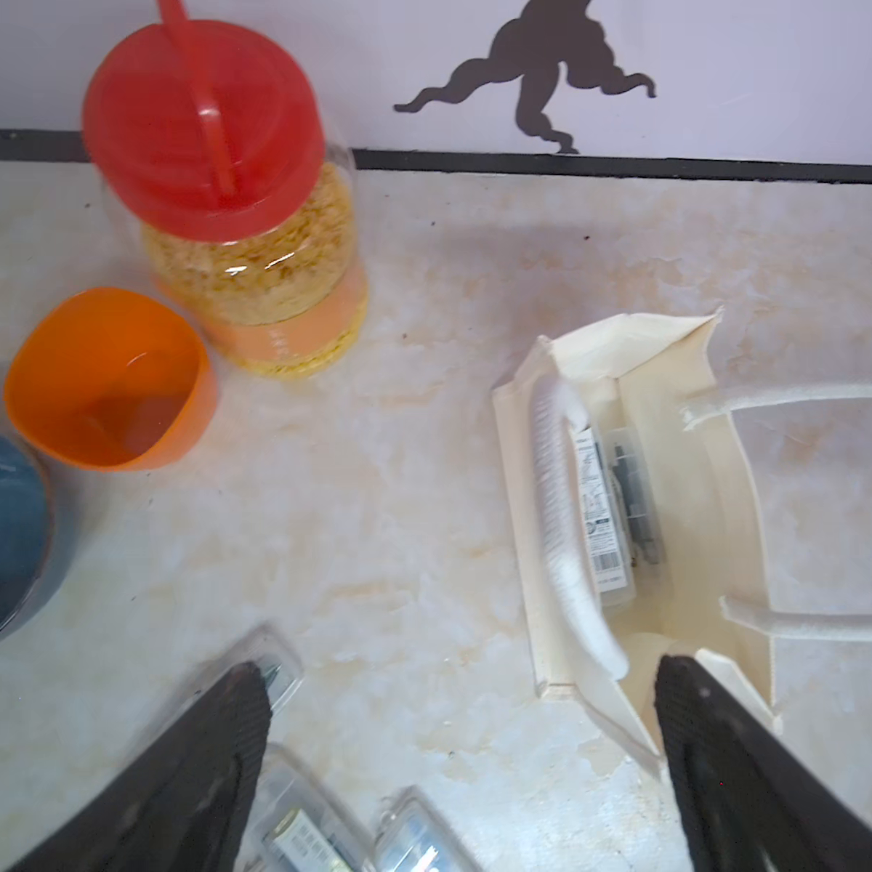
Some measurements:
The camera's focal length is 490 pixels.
Give the straight-line distance between the red-lidded jar seen at (206, 121) and the tool tip.
(a) 36.3 centimetres (b) 21.1 centimetres (c) 12.3 centimetres
(b)
